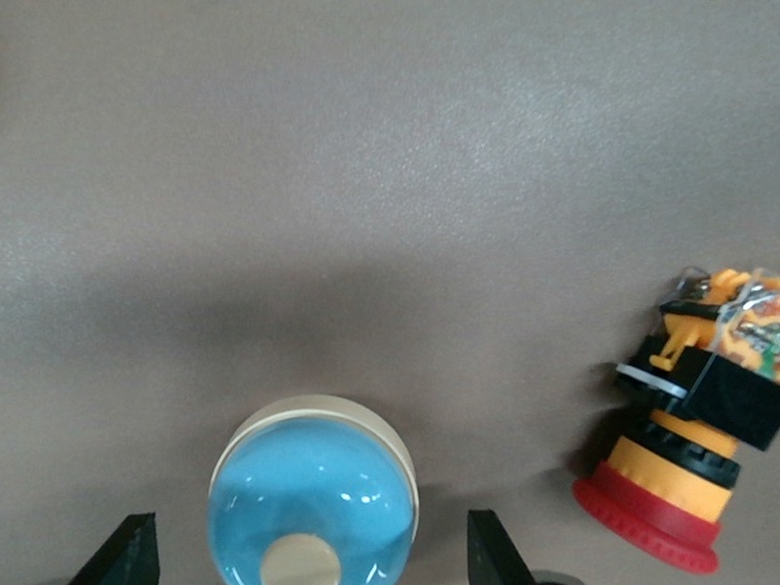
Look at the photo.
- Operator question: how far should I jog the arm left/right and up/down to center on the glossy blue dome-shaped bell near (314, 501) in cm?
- right by 0.3 cm, up by 2.2 cm
